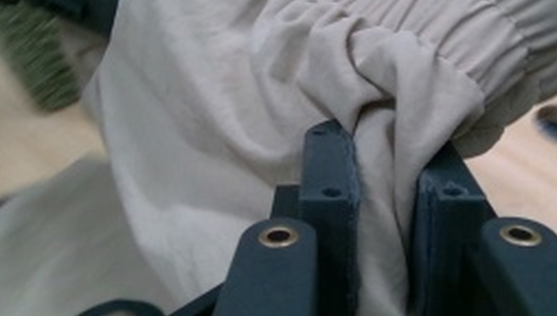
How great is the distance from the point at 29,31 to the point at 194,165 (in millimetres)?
275

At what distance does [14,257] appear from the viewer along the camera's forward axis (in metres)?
0.298

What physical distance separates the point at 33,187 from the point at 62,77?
9.2 cm

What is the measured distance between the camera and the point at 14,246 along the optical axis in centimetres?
30.4

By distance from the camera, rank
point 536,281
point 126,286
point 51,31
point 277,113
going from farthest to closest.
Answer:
point 51,31, point 126,286, point 277,113, point 536,281

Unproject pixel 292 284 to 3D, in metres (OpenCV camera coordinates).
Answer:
(0.002, 0.016, 0.060)

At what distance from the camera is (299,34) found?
113 mm

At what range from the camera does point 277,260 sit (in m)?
0.065

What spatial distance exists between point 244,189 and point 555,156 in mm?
286

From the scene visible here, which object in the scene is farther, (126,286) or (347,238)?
(126,286)

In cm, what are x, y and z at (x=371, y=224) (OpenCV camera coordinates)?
(1.7, 1.2, 8.7)

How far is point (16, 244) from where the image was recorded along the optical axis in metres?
0.305

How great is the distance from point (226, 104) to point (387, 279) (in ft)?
0.203

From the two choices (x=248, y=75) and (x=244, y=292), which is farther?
(x=248, y=75)

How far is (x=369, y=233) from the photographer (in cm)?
8.7

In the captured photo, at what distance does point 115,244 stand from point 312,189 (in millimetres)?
248

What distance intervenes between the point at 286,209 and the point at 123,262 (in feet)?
0.751

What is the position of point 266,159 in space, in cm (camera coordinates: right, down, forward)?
(-0.3, 0.0, 11.2)

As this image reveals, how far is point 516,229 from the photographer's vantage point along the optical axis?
0.223 ft

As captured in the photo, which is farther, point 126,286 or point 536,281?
point 126,286

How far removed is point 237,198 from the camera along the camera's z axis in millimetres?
124

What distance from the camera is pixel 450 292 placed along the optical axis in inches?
3.10

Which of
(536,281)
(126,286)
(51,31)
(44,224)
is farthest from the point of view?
(51,31)
